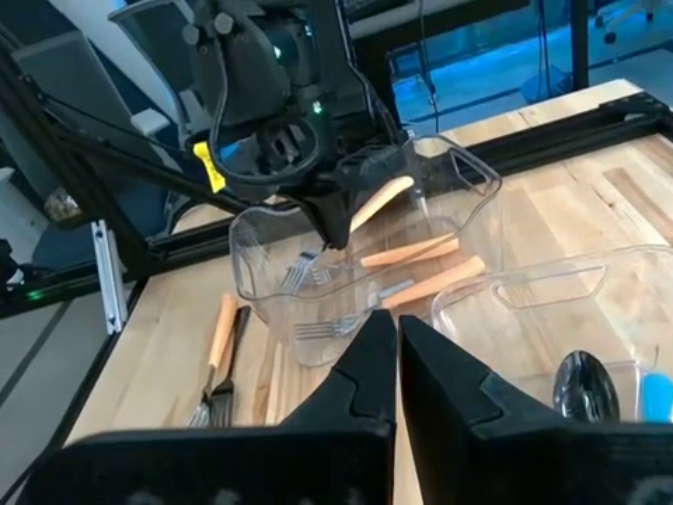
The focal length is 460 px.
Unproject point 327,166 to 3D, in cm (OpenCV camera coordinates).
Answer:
(-0.6, -6.7, 35.2)

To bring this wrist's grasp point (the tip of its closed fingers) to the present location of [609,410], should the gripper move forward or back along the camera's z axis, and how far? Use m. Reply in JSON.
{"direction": "forward", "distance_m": 0.185}

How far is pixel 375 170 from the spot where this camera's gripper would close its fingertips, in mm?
259

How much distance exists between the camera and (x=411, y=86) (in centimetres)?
324.2

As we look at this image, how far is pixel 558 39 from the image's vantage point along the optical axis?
289.5 cm

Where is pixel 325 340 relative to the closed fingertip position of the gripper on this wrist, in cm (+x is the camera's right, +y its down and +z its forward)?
(-2.6, 6.8, 33.8)

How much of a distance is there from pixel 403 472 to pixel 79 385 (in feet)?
1.35

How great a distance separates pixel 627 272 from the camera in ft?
1.31

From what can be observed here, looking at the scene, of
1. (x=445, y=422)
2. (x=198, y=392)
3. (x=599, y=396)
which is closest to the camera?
(x=445, y=422)

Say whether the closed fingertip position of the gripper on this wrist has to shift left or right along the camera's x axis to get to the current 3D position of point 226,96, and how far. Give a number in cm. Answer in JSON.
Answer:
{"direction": "left", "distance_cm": 9.0}

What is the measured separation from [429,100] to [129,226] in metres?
2.68

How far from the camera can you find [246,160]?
1.058 feet

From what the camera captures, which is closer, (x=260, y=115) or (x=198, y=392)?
(x=260, y=115)

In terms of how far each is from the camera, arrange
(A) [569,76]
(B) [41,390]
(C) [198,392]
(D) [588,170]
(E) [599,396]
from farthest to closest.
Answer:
1. (A) [569,76]
2. (B) [41,390]
3. (D) [588,170]
4. (C) [198,392]
5. (E) [599,396]

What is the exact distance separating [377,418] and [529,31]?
12.238 feet

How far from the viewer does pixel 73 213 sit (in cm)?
179.6

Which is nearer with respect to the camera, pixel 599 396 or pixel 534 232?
pixel 599 396

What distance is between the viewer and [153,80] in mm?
2278

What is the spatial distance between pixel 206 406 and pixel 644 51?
324.7 cm

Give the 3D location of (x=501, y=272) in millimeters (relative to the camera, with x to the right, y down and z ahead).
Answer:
(165, 20, 445)

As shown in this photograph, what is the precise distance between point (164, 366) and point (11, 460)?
5.412ft

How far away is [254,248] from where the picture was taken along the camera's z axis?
1.736 feet

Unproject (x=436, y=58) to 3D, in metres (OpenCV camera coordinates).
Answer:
(0.755, -1.458, 3.353)

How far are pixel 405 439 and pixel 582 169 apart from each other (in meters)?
0.40

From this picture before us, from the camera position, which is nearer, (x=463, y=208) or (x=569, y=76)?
(x=463, y=208)

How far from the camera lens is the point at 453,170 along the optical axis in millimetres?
576

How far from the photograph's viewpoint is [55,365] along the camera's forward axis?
6.847 ft
